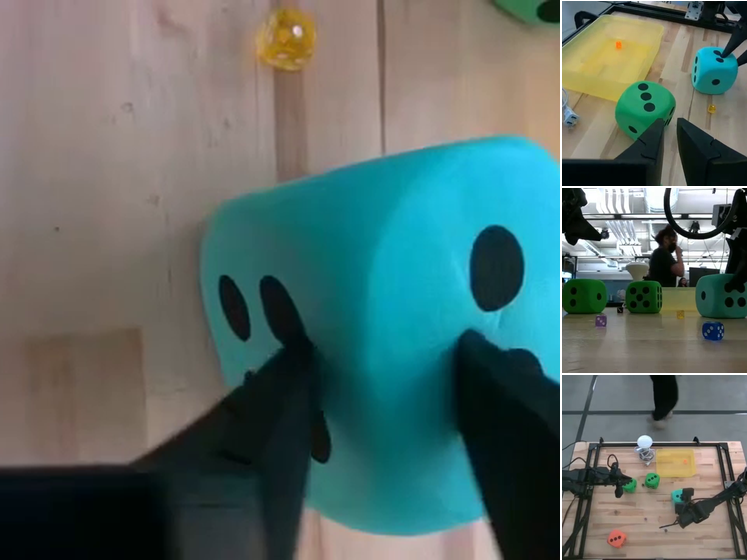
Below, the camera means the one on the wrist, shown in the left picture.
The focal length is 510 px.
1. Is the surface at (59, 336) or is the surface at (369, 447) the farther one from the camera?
surface at (59, 336)
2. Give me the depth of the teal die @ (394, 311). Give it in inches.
3.4
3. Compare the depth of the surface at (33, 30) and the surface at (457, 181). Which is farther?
surface at (33, 30)
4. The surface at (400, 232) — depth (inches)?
3.4
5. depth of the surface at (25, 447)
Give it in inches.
4.7
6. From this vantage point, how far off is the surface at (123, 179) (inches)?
4.8
